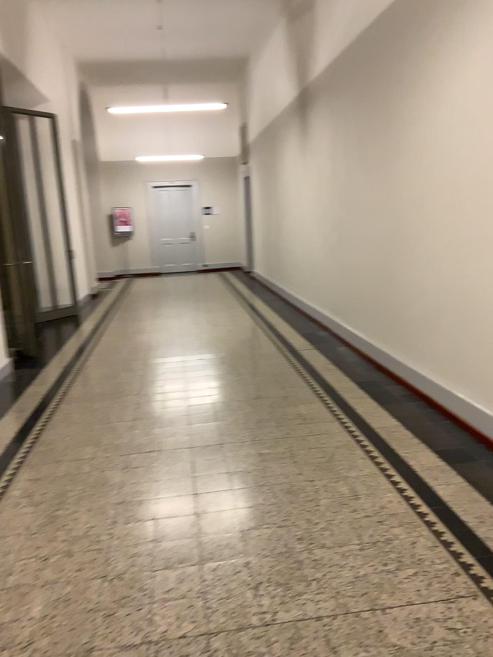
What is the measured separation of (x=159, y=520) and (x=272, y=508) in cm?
55

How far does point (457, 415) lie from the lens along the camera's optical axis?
3.52 metres

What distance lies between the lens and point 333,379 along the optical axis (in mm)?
4605

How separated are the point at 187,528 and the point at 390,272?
2.72 m

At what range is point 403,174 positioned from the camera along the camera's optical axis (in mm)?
4031

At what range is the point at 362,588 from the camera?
2092 mm

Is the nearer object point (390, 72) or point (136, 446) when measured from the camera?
point (136, 446)

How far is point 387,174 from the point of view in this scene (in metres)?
4.32

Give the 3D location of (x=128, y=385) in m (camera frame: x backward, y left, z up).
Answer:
(-4.75, 1.02, -0.56)

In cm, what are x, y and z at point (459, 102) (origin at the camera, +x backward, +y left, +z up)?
(-320, -126, 128)

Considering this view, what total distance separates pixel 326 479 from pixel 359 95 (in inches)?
138

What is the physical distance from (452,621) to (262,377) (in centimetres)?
300

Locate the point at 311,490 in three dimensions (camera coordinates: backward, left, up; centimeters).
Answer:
(-285, -34, -88)

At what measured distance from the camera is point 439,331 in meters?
3.68

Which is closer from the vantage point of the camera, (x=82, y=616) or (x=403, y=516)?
(x=82, y=616)

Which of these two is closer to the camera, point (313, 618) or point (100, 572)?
point (313, 618)

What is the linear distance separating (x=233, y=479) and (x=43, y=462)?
1.22m

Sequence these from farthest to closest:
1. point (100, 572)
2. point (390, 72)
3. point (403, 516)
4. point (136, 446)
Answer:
point (390, 72)
point (136, 446)
point (403, 516)
point (100, 572)

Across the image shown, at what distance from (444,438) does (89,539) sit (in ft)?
6.96

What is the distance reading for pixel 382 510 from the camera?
8.59ft

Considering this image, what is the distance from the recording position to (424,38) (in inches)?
141

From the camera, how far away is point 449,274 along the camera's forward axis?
3.47 metres

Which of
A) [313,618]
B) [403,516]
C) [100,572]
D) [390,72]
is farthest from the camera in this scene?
[390,72]
